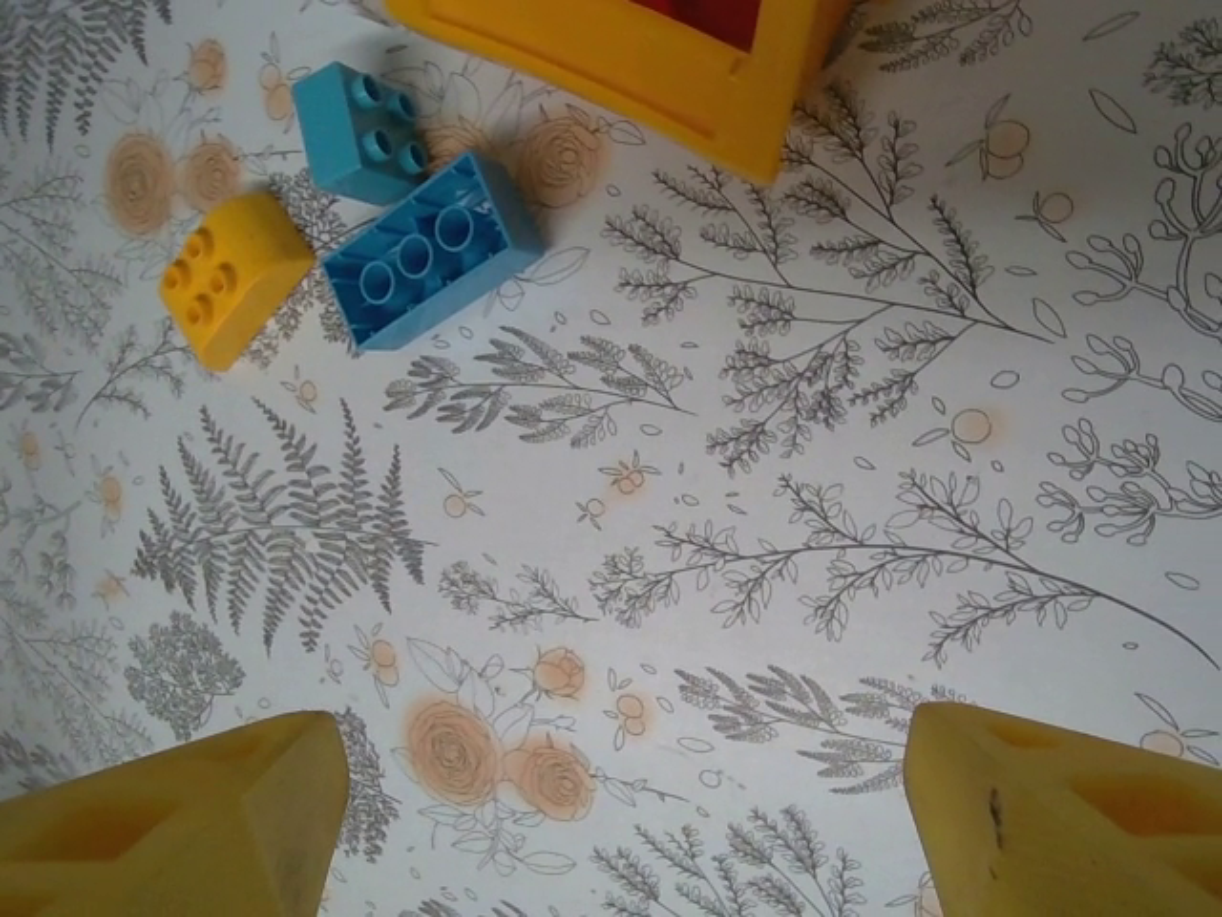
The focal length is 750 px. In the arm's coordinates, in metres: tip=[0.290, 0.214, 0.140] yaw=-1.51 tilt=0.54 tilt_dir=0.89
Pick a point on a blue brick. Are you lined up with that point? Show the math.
Blue brick: at (367, 153)
Where the gripper would land: (805, 548)
Offset right in the picture ≈ -0.119 m
Offset up in the picture ≈ 0.115 m
Picture right, in the arm's axes = (cos(yaw), sin(yaw)) = (cos(-1.51), sin(-1.51)) = (0.061, -0.998)
Picture up, in the arm's axes = (-sin(yaw), cos(yaw)) = (0.998, 0.061)
Move = offset right × picture right + offset up × picture up = -0.119 × (0.061, -0.998) + 0.115 × (0.998, 0.061) = (0.108, 0.126) m
Target = tip + move = (0.290, 0.214) + (0.108, 0.126) = (0.398, 0.340) m
Length of the move = √(0.108² + 0.126²) = 0.166 m
Lined up (within 0.02 m)? 0.166 ≥ 0.02, so no
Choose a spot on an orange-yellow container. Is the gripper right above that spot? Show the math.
Orange-yellow container: at (718, 96)
Where the gripper would land: (805, 548)
Offset right in the picture ≈ -0.011 m
Offset up in the picture ≈ 0.110 m
Picture right, in the arm's axes = (cos(yaw), sin(yaw)) = (cos(-1.51), sin(-1.51)) = (0.061, -0.998)
Picture up, in the arm's axes = (-sin(yaw), cos(yaw)) = (0.998, 0.061)
Move = offset right × picture right + offset up × picture up = -0.011 × (0.061, -0.998) + 0.110 × (0.998, 0.061) = (0.109, 0.018) m
Target = tip + move = (0.290, 0.214) + (0.109, 0.018) = (0.399, 0.232) m
Length of the move = √(0.109² + 0.018²) = 0.110 m
Lined up (within 0.02 m)? 0.110 ≥ 0.02, so no
